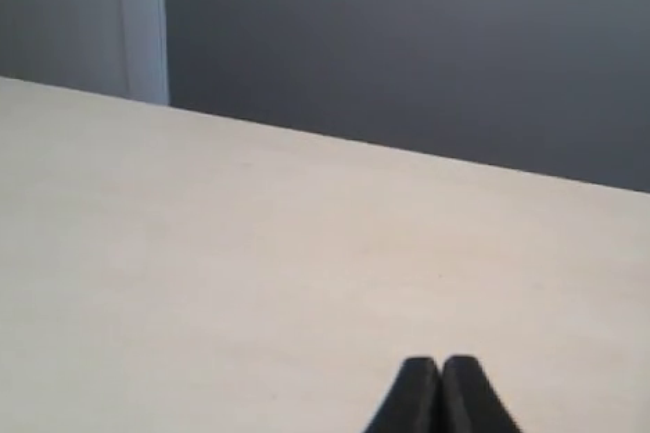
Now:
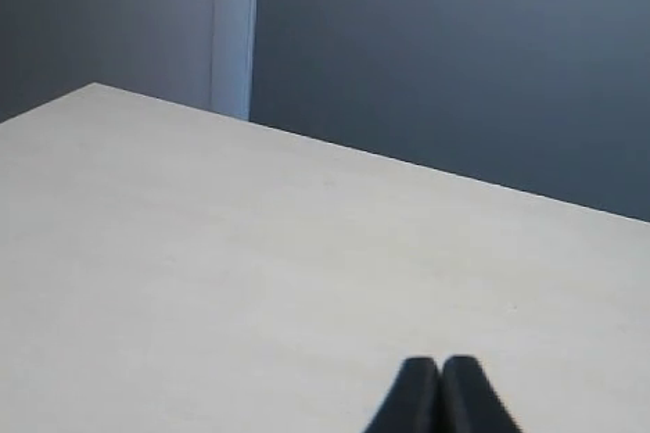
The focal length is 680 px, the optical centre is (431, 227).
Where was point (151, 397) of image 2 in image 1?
[74, 401]
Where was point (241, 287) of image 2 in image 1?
[162, 282]
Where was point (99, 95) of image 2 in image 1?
[3, 89]
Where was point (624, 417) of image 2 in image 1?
[539, 374]
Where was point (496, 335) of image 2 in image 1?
[419, 307]
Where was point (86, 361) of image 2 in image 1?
[4, 371]
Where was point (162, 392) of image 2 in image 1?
[85, 394]
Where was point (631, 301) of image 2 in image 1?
[548, 263]
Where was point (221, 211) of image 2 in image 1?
[137, 205]
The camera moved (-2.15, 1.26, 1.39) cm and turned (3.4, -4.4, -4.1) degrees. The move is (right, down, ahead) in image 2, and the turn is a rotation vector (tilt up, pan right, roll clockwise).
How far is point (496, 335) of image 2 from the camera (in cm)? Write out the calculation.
Match in image 1: (419, 307)
Lens distortion: small
Without the rotation = (419, 307) rotated by (-3.4, 4.4, 4.1) degrees = (464, 349)
Parallax in x = 464 − 496 = -32 px
Pixels from centre = 464 − 431 = 33 px
Depth = (focal length × move right − pixels from centre × move ahead) ÷ parallax = (680 × (-2.15) − 33 × 1.39) ÷ (-32) = (-1462 − 45.87) ÷ (-32) = -1507.87 ÷ (-32) = 47.1 cm
